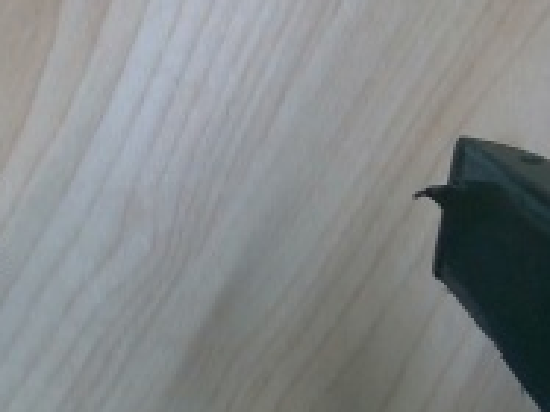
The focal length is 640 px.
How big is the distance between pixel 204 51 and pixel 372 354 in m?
0.082

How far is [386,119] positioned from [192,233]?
0.051m

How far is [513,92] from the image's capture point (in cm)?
15.0

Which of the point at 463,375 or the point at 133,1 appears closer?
the point at 463,375

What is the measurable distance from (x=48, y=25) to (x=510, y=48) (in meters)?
0.116

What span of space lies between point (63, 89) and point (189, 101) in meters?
0.035

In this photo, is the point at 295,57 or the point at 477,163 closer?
the point at 477,163

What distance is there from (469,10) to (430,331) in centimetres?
7.5

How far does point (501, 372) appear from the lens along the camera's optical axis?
135mm

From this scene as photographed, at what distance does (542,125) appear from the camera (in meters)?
0.148

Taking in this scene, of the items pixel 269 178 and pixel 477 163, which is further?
pixel 269 178

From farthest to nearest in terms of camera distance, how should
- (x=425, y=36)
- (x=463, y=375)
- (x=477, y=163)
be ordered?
(x=425, y=36) > (x=463, y=375) > (x=477, y=163)

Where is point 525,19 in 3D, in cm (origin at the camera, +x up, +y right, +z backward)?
(4.3, 5.6, -15.5)

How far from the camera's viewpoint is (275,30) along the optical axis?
16.0cm

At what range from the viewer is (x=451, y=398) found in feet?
0.441

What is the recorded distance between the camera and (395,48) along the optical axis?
0.156m

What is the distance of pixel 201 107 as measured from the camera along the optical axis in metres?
0.156

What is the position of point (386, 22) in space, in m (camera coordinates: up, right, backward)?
(0.044, 0.026, -0.158)

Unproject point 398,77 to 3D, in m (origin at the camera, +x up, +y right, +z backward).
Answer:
(0.030, 0.028, -0.154)

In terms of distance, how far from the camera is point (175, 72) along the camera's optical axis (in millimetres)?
160

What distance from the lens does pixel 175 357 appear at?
141 millimetres

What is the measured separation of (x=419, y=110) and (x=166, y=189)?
0.061 metres

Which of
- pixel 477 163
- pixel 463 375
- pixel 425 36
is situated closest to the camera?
pixel 477 163
